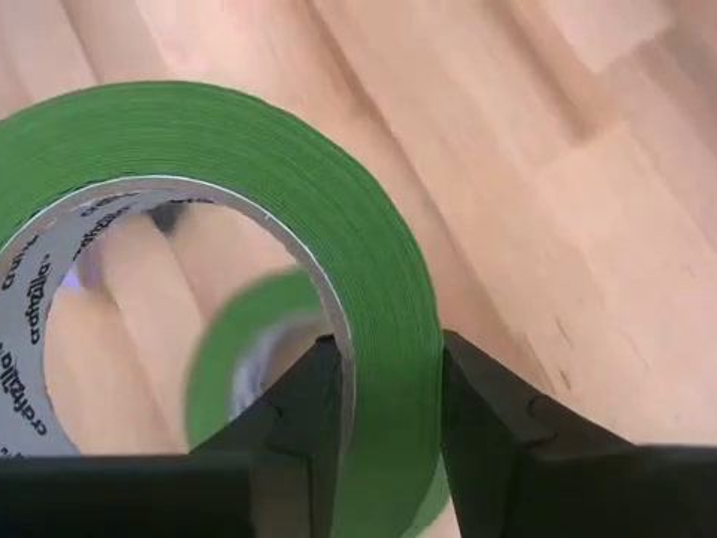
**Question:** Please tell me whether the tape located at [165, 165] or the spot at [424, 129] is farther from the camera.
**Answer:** spot at [424, 129]

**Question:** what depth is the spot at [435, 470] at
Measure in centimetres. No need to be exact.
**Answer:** 10

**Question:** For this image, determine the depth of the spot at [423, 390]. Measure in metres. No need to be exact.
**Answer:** 0.10

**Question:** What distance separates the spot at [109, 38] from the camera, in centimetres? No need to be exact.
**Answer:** 29

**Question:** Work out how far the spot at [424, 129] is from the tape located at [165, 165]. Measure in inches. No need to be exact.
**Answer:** 7

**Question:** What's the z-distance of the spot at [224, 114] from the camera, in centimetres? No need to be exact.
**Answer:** 10

